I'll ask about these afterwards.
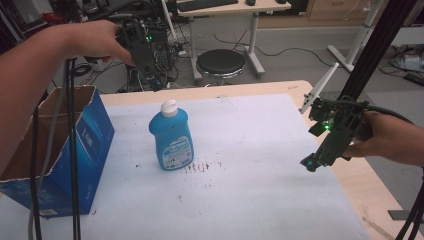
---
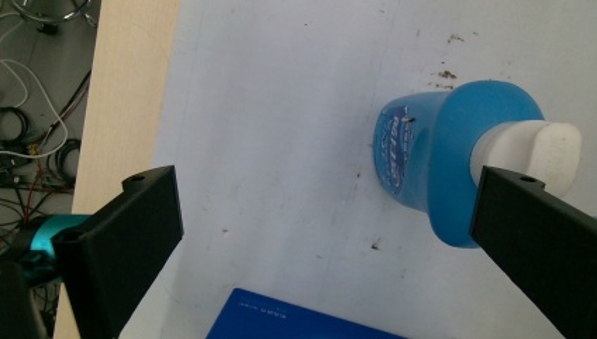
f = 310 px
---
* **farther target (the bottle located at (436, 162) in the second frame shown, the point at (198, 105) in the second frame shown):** point at (198, 105) in the second frame shown
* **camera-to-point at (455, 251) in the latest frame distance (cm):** 30.8
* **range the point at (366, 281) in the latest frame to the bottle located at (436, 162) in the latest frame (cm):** 21.2
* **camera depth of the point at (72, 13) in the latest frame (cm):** 96.4
